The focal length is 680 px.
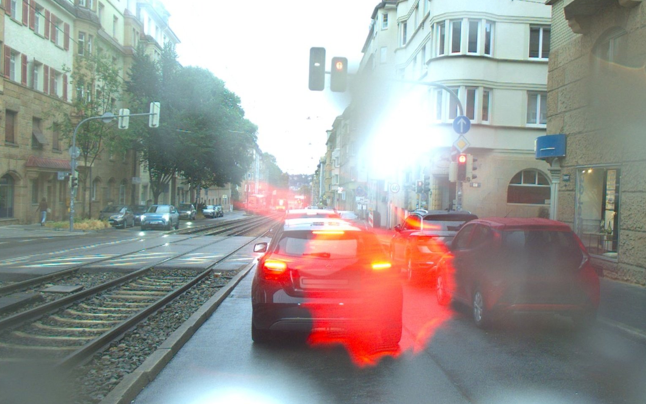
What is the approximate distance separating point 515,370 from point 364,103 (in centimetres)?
6507

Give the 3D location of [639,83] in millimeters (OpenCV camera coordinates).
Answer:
(6614, -2367, 14254)

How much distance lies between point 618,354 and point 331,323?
10.7ft

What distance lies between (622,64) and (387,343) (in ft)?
39.8

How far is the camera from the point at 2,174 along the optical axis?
119 feet

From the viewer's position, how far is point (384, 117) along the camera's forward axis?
57.0m

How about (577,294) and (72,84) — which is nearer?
(577,294)

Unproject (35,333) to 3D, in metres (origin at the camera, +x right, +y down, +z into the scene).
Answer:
(-3.77, 1.64, 8.90)

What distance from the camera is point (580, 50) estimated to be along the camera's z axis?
1740 centimetres

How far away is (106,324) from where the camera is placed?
9.63m

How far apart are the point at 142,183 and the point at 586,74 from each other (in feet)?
172

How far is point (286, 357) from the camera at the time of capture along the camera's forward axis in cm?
731

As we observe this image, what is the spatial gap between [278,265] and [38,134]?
1486 inches

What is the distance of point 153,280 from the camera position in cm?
1554

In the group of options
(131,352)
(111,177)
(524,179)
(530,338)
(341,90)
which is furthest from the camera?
(111,177)

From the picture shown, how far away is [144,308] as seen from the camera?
11187mm

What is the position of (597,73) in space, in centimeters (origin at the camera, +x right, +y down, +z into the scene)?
(672, -301, 1670)

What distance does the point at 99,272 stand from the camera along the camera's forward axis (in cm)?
1594

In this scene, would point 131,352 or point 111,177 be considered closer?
point 131,352

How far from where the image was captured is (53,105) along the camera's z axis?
38.1m

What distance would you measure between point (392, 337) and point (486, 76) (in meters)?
28.4

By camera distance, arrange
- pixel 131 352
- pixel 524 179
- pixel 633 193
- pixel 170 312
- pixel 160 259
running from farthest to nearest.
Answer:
pixel 524 179
pixel 160 259
pixel 633 193
pixel 170 312
pixel 131 352

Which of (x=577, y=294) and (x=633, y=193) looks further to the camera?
(x=633, y=193)
